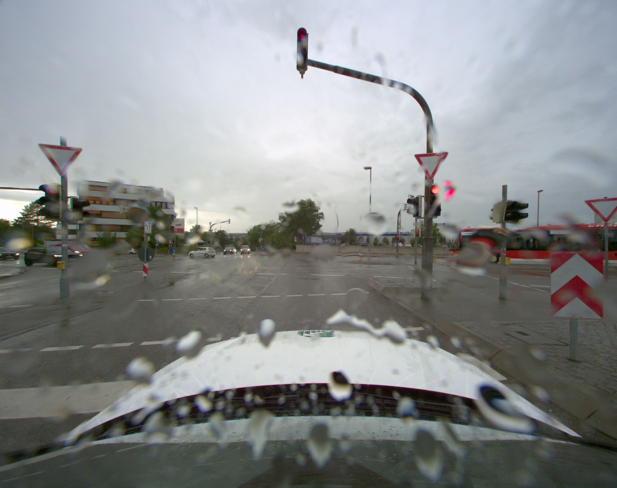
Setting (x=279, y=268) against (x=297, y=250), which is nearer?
(x=279, y=268)

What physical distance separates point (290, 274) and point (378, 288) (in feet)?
18.5

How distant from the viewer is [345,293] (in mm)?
7183

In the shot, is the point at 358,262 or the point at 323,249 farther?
the point at 323,249

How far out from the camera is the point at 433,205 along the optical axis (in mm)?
6066

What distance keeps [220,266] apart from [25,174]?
1340cm

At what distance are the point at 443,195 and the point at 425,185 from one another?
0.53 meters

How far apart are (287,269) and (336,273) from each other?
12.3ft

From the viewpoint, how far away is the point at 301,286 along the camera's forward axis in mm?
8546

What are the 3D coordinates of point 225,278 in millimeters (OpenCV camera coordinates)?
(-4202, 1702, 11054)

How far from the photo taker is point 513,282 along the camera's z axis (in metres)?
2.98

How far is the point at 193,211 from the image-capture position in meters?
38.5

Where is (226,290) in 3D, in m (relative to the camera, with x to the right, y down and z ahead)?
(-2.98, 1.63, 7.99)

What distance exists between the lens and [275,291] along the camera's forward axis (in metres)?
7.65

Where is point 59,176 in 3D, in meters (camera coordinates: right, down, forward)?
(-6.25, -1.60, 5.69)

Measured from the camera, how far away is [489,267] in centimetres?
310

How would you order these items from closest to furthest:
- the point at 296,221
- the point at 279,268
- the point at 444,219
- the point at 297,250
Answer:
the point at 444,219
the point at 279,268
the point at 297,250
the point at 296,221

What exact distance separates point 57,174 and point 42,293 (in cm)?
533

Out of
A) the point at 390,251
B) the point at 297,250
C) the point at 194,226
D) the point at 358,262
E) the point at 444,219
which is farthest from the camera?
the point at 297,250

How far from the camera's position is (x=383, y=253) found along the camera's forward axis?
34102 millimetres

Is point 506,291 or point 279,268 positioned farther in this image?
point 279,268

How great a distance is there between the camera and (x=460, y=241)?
65.2ft

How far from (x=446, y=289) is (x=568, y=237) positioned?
20925 mm
